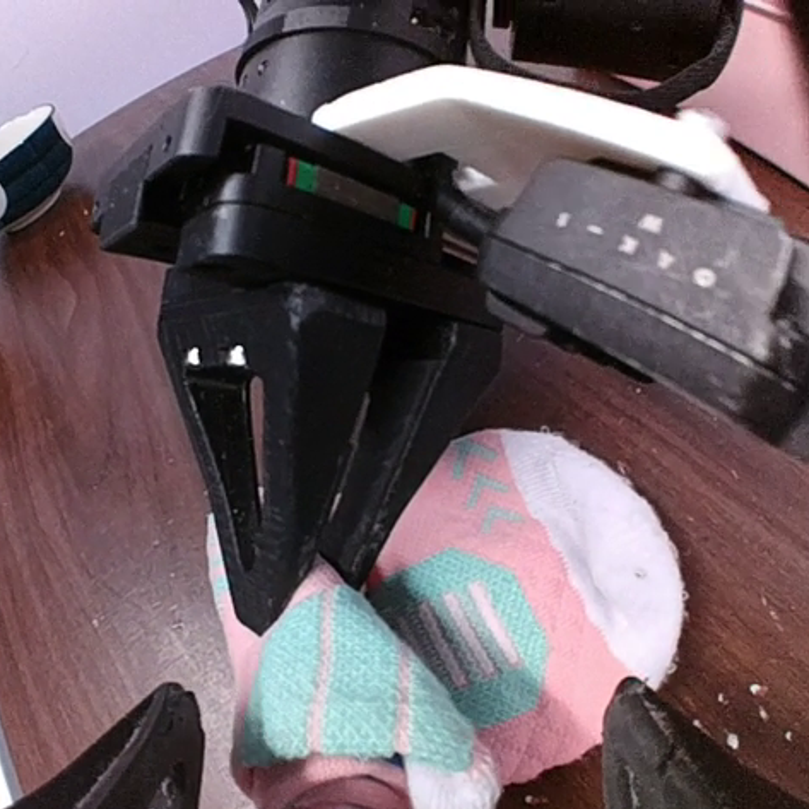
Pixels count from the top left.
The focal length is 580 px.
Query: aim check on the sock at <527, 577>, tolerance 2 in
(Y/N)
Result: Y.
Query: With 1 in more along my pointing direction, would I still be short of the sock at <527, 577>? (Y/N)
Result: Y.
